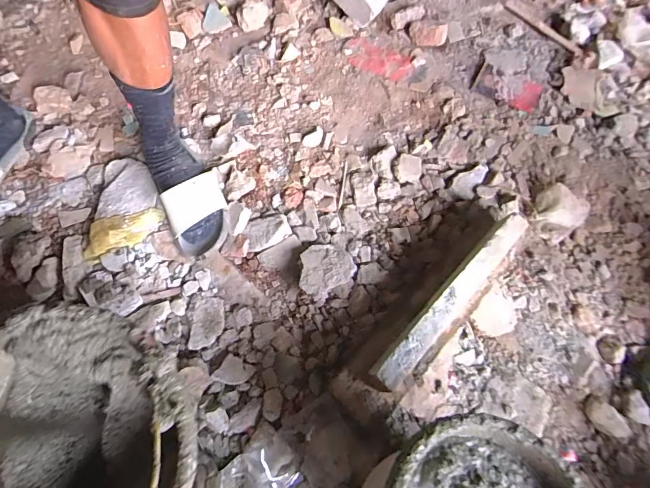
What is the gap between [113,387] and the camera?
44.3 cm

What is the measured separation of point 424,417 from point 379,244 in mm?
301

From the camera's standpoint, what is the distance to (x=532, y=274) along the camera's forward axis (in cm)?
73.5

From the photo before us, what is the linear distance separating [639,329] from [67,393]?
3.100ft

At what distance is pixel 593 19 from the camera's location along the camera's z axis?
106.1cm

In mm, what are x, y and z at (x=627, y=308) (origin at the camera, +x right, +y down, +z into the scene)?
(563, 120, 751)

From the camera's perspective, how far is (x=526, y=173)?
839mm

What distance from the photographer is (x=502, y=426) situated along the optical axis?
0.422 meters

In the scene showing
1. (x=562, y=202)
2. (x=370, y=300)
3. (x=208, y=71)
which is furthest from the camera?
(x=208, y=71)

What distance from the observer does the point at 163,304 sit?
2.105 feet

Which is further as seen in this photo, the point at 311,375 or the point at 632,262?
the point at 632,262

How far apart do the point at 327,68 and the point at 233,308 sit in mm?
605

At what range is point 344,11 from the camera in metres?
0.940

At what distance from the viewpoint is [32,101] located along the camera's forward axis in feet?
2.546

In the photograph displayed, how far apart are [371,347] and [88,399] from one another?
0.414 meters

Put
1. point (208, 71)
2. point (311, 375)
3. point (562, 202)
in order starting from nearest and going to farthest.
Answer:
point (311, 375), point (562, 202), point (208, 71)

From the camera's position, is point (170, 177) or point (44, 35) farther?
point (44, 35)

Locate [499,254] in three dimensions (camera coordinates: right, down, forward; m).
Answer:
(0.289, 0.018, 0.654)

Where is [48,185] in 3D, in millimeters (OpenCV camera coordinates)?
(-551, -116, 724)

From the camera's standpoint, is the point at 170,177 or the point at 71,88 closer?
the point at 170,177

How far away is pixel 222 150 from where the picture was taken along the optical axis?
29.94 inches

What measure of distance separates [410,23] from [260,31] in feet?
1.235

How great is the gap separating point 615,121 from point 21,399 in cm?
122.9
